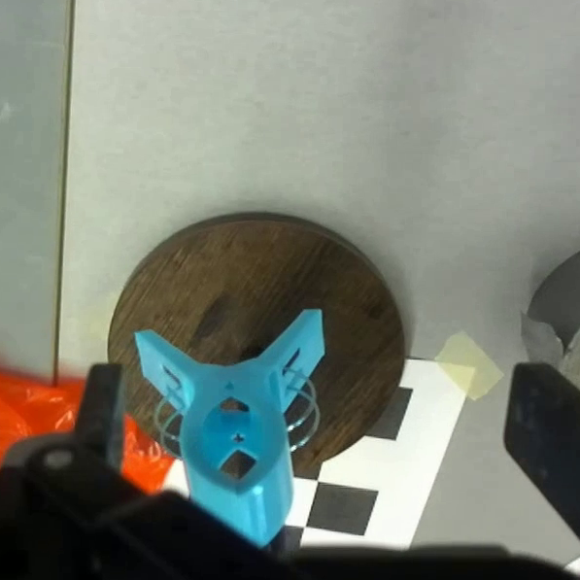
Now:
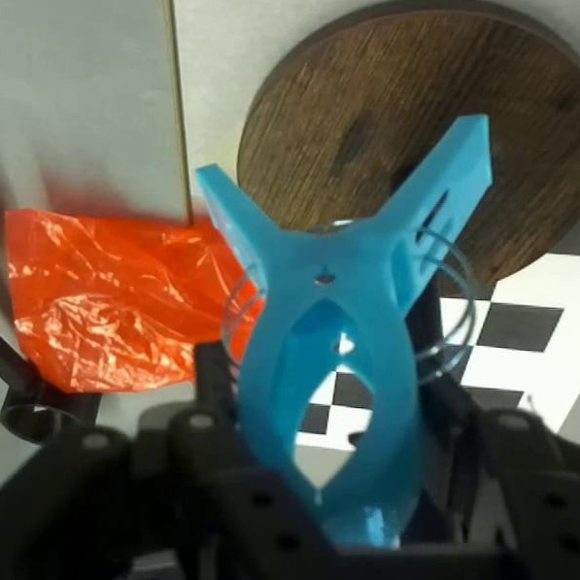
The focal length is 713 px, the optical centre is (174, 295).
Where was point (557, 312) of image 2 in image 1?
[373, 494]
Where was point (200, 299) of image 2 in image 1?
hidden
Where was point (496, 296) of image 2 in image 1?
[322, 476]
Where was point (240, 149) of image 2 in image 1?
[115, 311]
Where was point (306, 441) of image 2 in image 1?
out of view
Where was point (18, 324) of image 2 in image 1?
out of view
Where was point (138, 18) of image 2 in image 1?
[35, 193]
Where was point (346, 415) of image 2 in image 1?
out of view
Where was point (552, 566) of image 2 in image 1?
on the gripper
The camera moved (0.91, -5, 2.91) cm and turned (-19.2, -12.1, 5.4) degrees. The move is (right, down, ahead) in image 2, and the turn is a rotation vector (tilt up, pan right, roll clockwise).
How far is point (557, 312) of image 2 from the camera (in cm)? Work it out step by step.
Same point in image 1: (373, 494)
Lens distortion: small
Corrected for the turn = (373, 494) rotated by (19.2, 12.1, -5.4) degrees = (547, 228)
Disparity in y = 228 - 312 = -84 px
Pixels from centre = 228 - 295 = -67 px
Depth = (focal length * move down - pixels from centre * move ahead) / disparity = (713 * (-5) - (-67) * 2.91) / (-84) = (-3565 - (-194.97)) / (-84) = -3370.03 / (-84) = 40.1 cm
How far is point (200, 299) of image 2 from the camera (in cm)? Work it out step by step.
Same point in image 1: hidden, so can't triangulate
Estimated depth ≈ 42.6 cm
